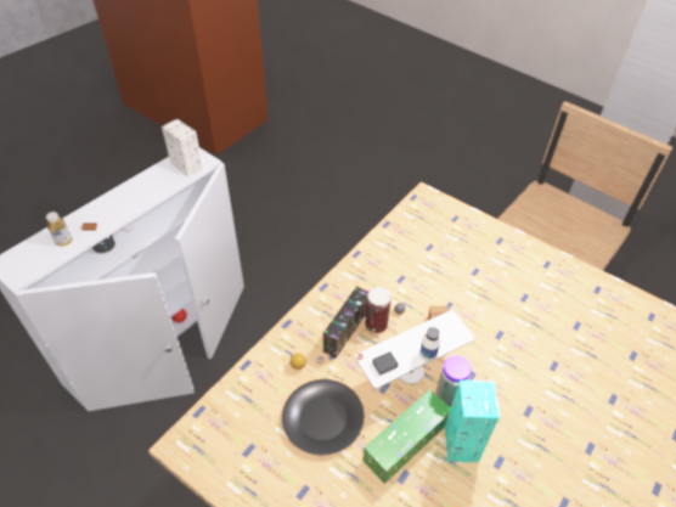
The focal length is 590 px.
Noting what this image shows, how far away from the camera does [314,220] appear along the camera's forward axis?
2.966 m

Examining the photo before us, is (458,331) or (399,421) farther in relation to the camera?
(458,331)

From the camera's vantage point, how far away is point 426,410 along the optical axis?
4.211ft

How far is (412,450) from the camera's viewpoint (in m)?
1.243

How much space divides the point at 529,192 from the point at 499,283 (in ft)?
3.179

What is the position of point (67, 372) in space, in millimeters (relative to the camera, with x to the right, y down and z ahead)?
(-917, 406, 2070)

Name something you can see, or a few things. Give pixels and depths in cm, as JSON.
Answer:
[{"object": "plate", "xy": [322, 417], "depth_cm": 134.0}, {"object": "block", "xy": [384, 362], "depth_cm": 128.7}, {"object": "box", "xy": [471, 421], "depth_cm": 113.3}, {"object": "bottle", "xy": [431, 344], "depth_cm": 126.4}]

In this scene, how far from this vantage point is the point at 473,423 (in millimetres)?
1140

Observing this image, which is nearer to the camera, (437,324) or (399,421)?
(399,421)

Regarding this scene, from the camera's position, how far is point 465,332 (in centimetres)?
136.4

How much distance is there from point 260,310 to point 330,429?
131.8cm

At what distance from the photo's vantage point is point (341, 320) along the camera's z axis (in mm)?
1420

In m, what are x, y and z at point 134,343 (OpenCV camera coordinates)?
(-0.678, 0.302, 2.022)

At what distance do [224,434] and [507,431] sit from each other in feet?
2.070

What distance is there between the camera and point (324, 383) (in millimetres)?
1388

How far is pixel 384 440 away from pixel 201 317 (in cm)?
116.8

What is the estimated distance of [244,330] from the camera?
2524 mm

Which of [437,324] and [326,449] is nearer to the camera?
[326,449]
